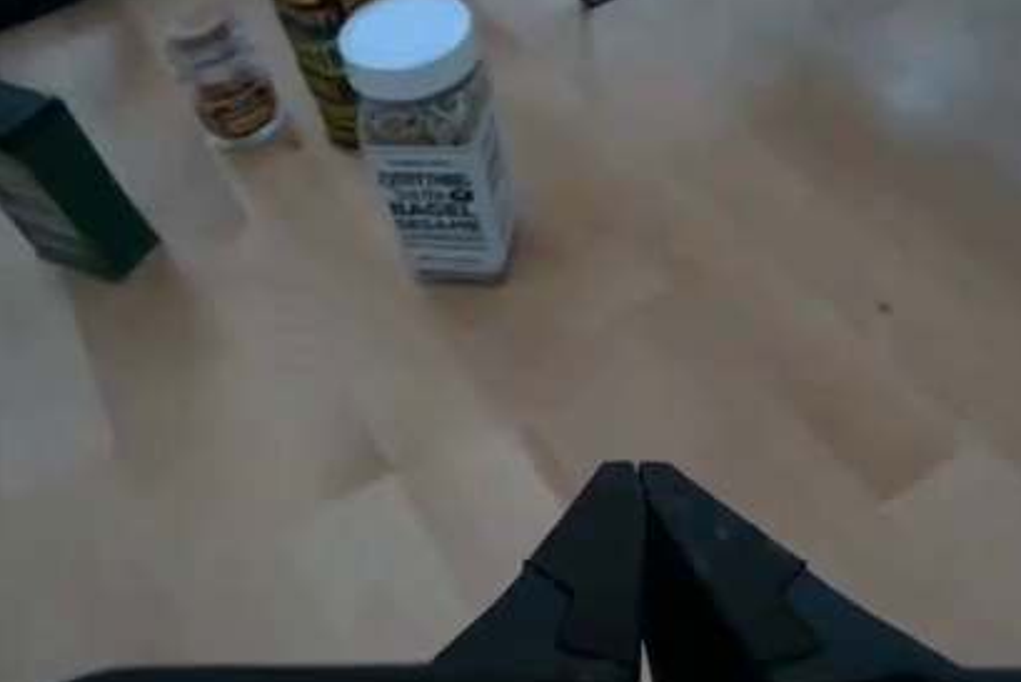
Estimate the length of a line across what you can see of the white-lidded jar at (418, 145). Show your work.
Physical size ≈ 4.9 cm
Opposite edges: (364, 159), (497, 125)
Size in the image = √((497 - 364)² + (159 - 125)²) = 137 px
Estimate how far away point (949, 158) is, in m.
0.355
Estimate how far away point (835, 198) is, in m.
0.349
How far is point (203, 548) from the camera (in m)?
0.283
